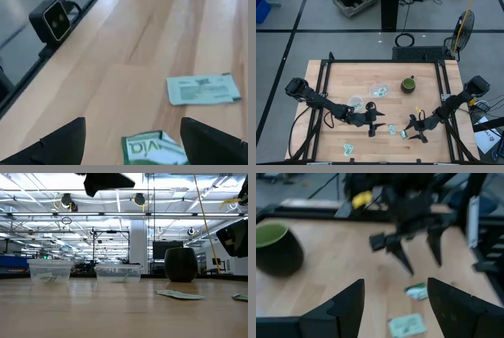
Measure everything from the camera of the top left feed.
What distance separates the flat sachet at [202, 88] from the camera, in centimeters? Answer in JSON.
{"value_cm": 18.5}
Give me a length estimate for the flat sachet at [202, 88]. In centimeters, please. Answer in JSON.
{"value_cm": 6.4}
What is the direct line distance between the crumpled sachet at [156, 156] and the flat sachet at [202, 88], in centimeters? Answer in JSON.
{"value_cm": 8.2}
